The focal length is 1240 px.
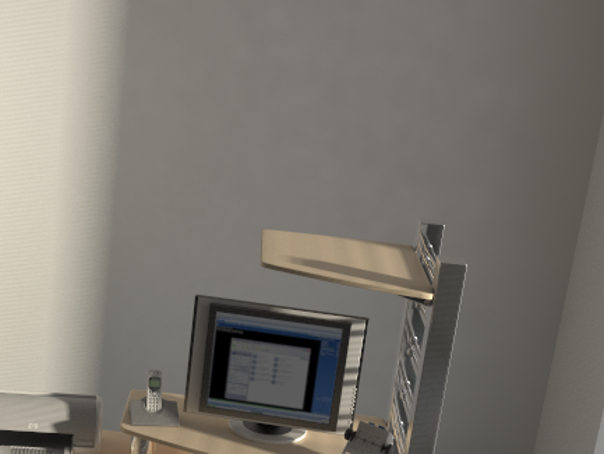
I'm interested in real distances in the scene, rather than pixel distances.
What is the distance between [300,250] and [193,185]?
5.31 feet

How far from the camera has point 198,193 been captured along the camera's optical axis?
5.23m

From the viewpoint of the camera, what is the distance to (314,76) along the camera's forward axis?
5136mm

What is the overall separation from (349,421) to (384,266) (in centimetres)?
49

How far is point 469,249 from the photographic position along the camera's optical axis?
5316mm

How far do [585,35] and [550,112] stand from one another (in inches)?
12.6

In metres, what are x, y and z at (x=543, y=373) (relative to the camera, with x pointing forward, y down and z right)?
(5.45, 0.64, 1.04)

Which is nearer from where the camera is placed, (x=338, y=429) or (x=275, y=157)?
(x=338, y=429)

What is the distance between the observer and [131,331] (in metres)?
5.36

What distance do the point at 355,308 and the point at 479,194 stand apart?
0.70 meters

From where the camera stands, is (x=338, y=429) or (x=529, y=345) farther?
(x=529, y=345)

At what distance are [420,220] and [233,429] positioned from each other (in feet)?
2.82

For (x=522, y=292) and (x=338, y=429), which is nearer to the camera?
(x=338, y=429)

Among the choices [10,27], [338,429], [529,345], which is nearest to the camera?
[338,429]

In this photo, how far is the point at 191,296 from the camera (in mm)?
5333

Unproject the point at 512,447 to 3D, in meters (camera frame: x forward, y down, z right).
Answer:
(5.53, 0.98, 0.93)

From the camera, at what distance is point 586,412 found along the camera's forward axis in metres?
4.84

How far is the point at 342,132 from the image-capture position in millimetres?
5190

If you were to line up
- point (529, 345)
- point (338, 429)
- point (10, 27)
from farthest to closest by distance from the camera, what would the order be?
point (529, 345), point (10, 27), point (338, 429)

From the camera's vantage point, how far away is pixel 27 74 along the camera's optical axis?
5.10 meters

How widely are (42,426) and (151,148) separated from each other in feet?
5.57

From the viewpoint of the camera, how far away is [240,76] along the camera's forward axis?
513cm

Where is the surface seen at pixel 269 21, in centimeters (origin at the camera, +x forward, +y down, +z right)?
(508, -82, -13)
